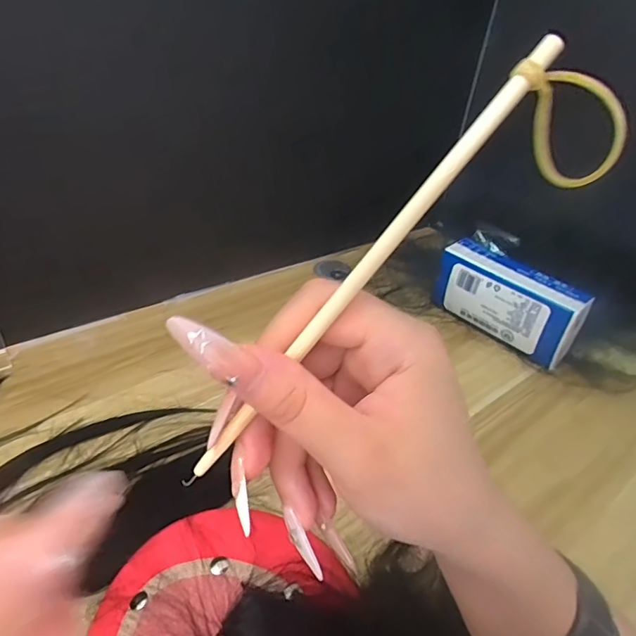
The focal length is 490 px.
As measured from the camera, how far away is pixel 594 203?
1.936 ft

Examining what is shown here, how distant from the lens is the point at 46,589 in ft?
0.36

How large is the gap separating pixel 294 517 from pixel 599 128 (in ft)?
0.55

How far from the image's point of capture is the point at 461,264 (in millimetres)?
633

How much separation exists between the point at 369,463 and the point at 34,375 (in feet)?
1.53

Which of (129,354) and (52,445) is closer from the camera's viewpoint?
(52,445)

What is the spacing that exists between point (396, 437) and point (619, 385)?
0.55 metres

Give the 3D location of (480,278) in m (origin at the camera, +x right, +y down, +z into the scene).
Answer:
(0.203, -0.050, 0.617)

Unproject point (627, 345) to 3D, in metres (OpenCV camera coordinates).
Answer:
(0.386, 0.035, 0.616)

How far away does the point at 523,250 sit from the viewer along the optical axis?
0.82 metres

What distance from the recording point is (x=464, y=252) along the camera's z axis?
2.129ft

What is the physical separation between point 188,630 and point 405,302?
0.54m

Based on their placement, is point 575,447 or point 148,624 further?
point 575,447

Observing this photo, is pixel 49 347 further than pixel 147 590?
Yes

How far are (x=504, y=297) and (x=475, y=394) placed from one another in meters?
0.13

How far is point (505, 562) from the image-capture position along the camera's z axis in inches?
7.56

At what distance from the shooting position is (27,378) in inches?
19.82

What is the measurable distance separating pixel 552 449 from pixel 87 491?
1.736 ft

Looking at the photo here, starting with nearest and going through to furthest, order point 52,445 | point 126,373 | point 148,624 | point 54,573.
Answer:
point 54,573 → point 148,624 → point 52,445 → point 126,373

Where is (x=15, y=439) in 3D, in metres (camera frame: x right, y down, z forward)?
(-0.274, 0.110, 0.448)

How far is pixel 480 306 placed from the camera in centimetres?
62.9

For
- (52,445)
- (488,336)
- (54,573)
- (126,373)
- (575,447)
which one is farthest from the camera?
(488,336)

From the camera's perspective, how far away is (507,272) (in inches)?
24.00
